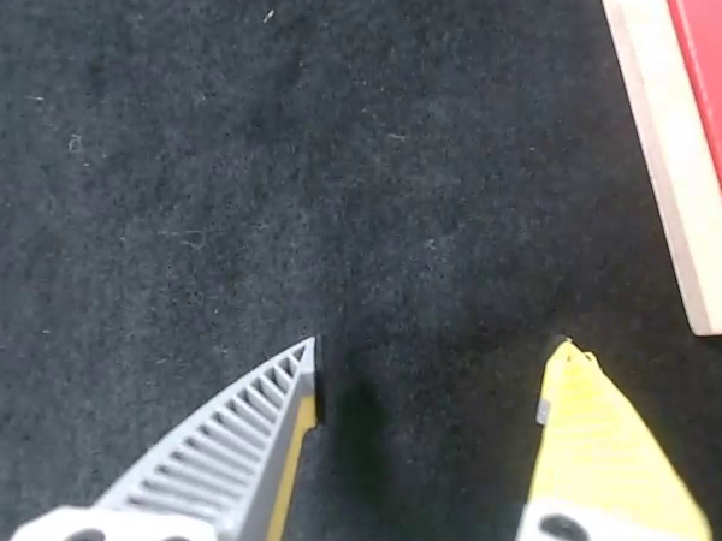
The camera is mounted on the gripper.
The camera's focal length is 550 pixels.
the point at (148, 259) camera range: 14.4 centimeters
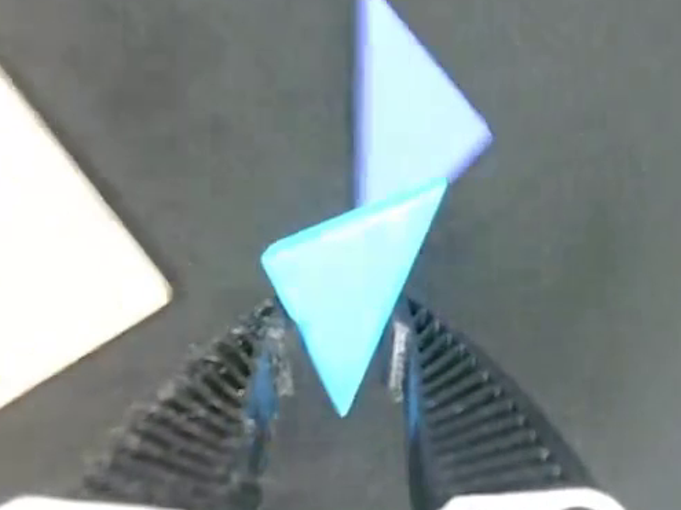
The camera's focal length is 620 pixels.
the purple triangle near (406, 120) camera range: 16.5 centimeters
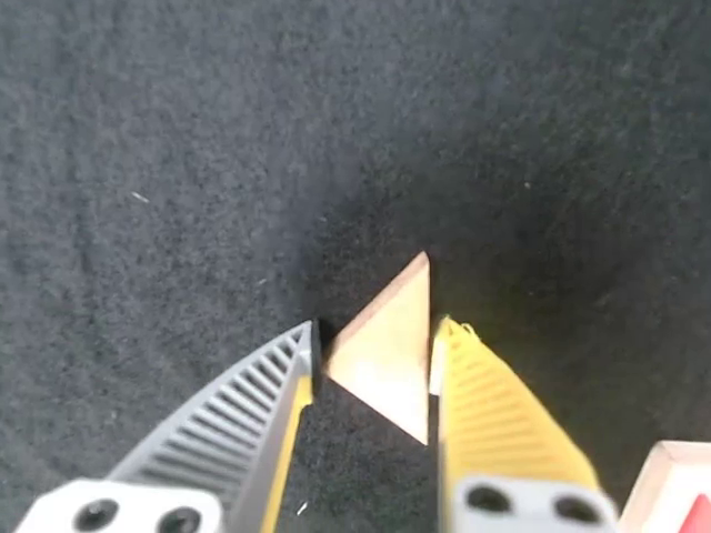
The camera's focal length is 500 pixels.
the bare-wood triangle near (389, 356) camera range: 11.9 centimeters
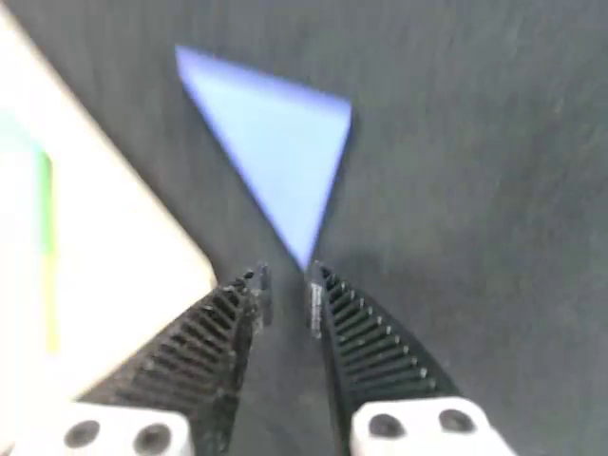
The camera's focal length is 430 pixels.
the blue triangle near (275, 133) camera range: 13.5 centimeters
